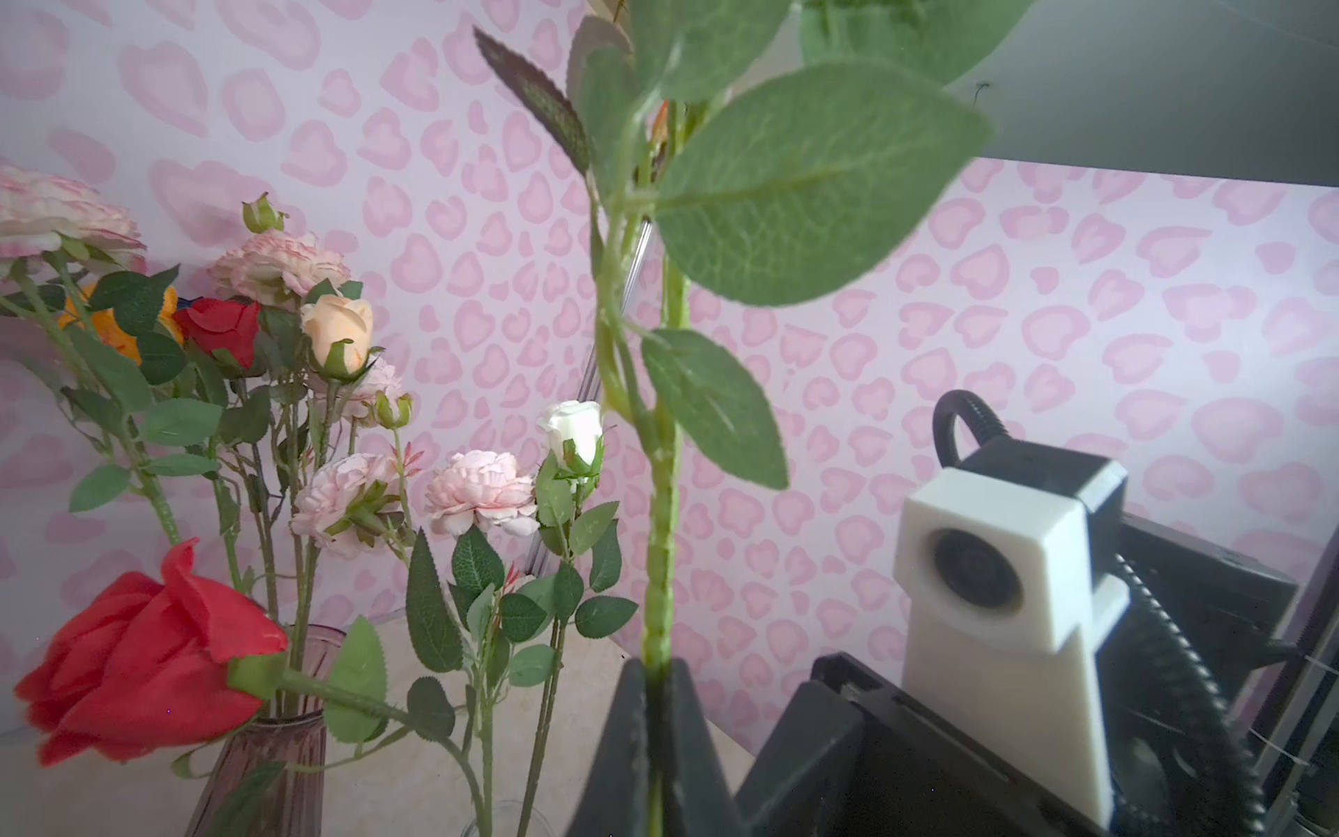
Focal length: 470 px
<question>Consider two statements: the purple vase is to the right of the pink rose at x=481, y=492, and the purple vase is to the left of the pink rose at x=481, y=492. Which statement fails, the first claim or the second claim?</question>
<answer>The first claim</answer>
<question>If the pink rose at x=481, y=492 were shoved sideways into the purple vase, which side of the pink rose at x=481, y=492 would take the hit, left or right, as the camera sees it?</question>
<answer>Left</answer>
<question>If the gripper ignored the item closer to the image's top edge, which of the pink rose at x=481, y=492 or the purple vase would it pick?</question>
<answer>The purple vase</answer>
